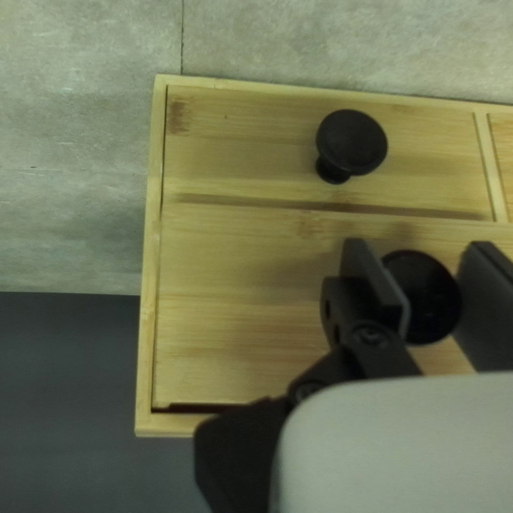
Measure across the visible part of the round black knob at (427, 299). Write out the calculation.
Physical size ≈ 2.8 cm
Opposite edges: (412, 250), (440, 339)
Size in pixels = √((440 - 412)² + (339 - 250)²) = 93 px
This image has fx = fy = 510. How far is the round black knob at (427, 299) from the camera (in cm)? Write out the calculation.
Depth = focal length · physical size / size in pixels = 510 · 2.8 / 93 = 15.4 cm
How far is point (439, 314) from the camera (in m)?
0.15
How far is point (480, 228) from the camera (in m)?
0.19
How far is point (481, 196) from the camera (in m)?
0.23
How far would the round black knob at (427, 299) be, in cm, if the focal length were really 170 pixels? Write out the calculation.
Depth = focal length · physical size / size in pixels = 170 · 2.8 / 93 = 5.1 cm
